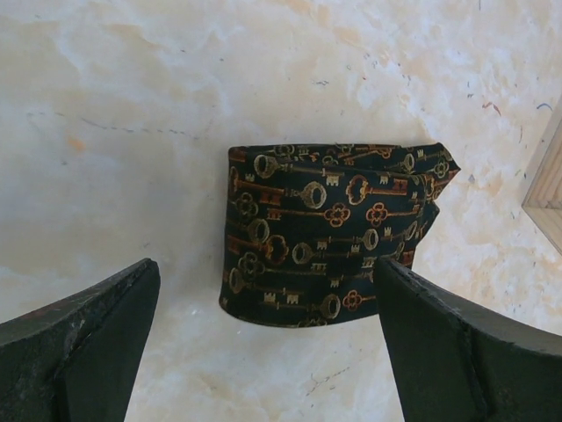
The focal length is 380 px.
The depth of point (476, 405) is 7.6 centimeters.
The depth of point (342, 196) is 14.8 centimeters.
The depth of point (314, 318) is 15.5 centimeters.
The depth of point (271, 125) is 19.6 centimeters.
The depth of point (104, 259) is 16.4 centimeters.
